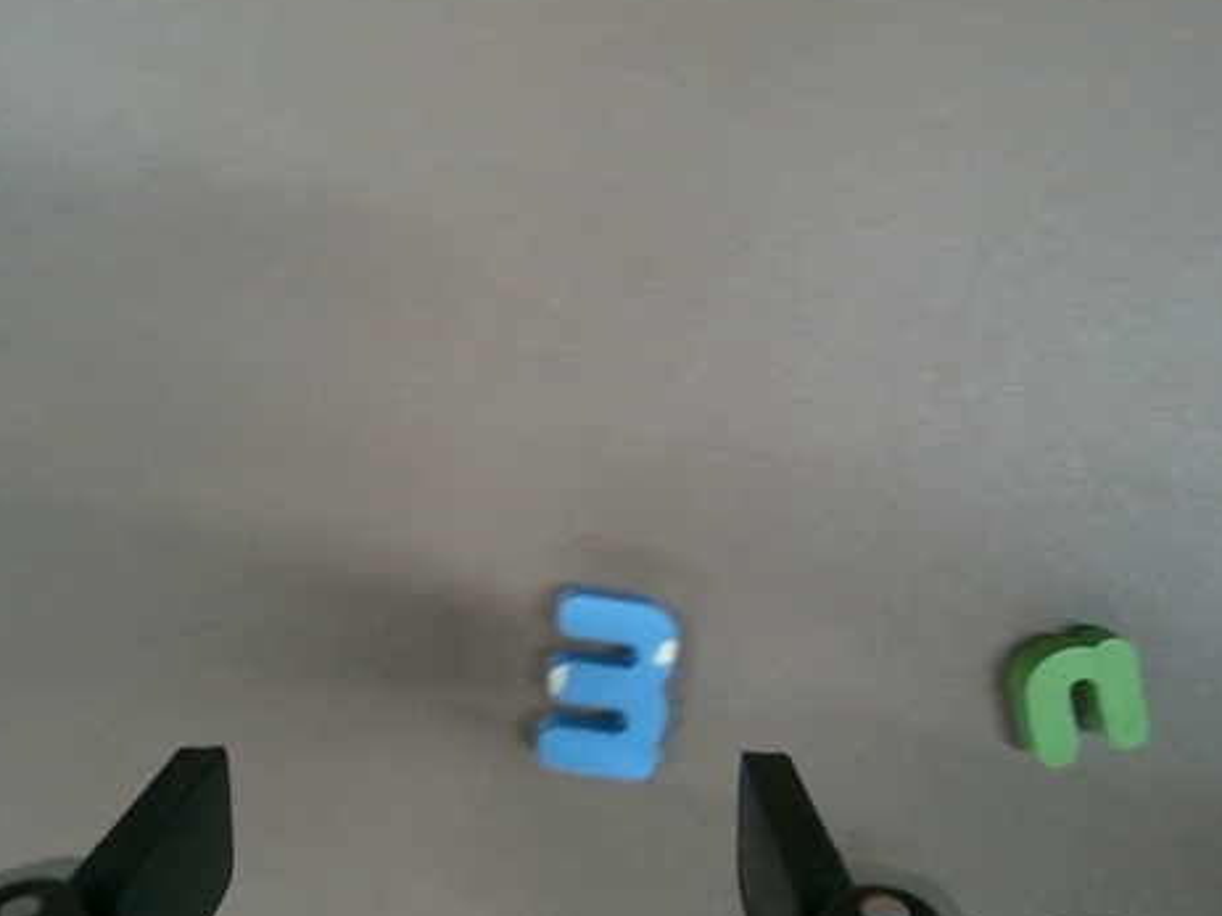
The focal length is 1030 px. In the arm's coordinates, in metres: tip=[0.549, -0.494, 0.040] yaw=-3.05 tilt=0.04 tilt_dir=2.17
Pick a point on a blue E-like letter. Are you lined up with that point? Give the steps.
Blue E-like letter: at (611, 687)
Going straight down, the gripper lands at: (492, 714)
Offset right in the picture ≈ 0.024 m
Offset up in the picture ≈ 0.007 m
Picture right, in the arm's axes = (cos(yaw), sin(yaw)) = (cos(-3.05), sin(-3.05)) = (-0.996, -0.091)
Picture up, in the arm's axes = (-sin(yaw), cos(yaw)) = (0.091, -0.996)
Move = offset right × picture right + offset up × picture up = 0.024 × (-0.996, -0.091) + 0.007 × (0.091, -0.996) = (-0.023, -0.009) m
Target = tip + move = (0.549, -0.494) + (-0.023, -0.009) = (0.526, -0.503) m
Distance to move = √((-0.023)² + (-0.009)²) = 0.025 m
Lined up (within 0.02 m)? 0.025 ≥ 0.02, so no
